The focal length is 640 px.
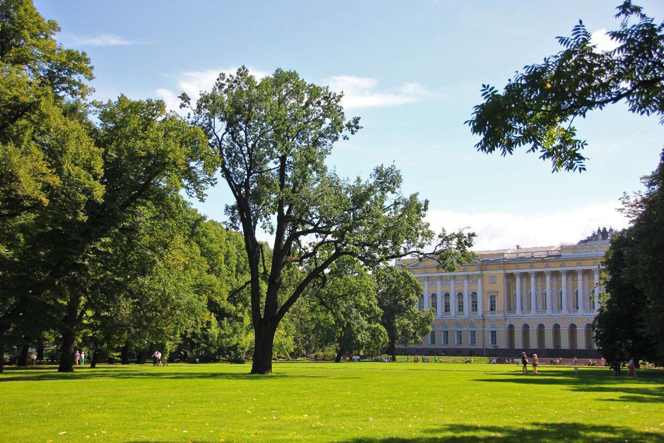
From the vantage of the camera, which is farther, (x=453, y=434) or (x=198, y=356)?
(x=198, y=356)

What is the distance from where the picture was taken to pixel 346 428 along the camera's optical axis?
11227 mm

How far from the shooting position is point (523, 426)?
11.8 metres

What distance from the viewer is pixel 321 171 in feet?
112

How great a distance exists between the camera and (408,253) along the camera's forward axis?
32375 mm

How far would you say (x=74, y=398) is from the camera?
17125 millimetres

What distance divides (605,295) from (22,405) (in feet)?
149

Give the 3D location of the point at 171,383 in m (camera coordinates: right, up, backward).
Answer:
(-6.17, -6.20, -24.44)

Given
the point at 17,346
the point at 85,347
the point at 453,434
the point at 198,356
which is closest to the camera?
the point at 453,434

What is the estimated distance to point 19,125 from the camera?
25.7m

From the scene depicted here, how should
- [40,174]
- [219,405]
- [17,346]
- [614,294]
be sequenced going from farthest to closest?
[614,294] → [17,346] → [40,174] → [219,405]

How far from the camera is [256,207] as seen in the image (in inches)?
1371

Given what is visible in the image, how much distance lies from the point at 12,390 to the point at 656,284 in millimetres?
30340

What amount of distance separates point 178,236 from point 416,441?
81.2 ft

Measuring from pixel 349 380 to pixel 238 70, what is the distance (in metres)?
17.7

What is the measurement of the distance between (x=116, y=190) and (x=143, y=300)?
843cm

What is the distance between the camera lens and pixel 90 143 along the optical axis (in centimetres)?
2783

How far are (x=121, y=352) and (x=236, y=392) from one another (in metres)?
46.0

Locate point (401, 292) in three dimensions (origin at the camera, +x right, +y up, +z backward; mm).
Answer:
(8262, -8416, -75875)

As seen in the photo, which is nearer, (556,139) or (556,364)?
(556,139)

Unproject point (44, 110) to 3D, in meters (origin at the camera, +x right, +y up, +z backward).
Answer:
(-11.91, 4.57, -26.33)

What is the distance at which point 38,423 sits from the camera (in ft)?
39.0

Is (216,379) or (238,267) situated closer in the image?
(216,379)
